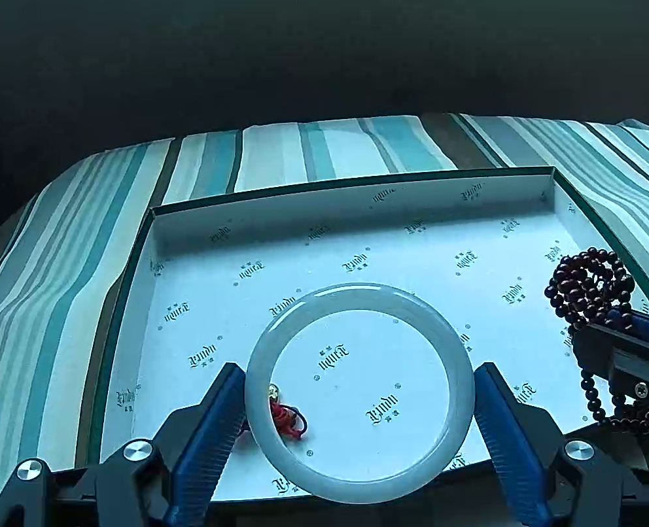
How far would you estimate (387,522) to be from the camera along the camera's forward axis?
15.6cm

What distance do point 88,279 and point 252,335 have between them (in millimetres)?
176

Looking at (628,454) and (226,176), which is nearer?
(628,454)

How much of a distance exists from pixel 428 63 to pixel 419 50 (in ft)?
0.104

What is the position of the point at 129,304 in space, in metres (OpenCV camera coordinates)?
(-0.124, 0.025, 0.232)

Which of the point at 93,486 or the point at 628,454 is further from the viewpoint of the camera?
the point at 628,454

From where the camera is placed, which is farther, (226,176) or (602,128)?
(602,128)

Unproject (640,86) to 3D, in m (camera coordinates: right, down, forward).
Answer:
(0.751, -0.439, 0.676)

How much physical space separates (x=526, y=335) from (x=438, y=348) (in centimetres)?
13.6

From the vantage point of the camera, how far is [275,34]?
591 millimetres

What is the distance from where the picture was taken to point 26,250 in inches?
13.85

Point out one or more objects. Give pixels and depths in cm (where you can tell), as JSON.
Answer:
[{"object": "pale bangle", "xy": [358, 393]}, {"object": "striped cloth", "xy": [33, 305], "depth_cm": 27.0}, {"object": "red knotted charm", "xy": [288, 418], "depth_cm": 19.1}]

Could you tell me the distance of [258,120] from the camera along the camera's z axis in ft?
2.283

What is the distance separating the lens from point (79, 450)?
18.5 centimetres

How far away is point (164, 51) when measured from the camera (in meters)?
0.581

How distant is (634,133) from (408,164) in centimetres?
43.8

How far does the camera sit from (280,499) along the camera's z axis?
0.449 feet

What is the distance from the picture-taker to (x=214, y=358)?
0.227 meters
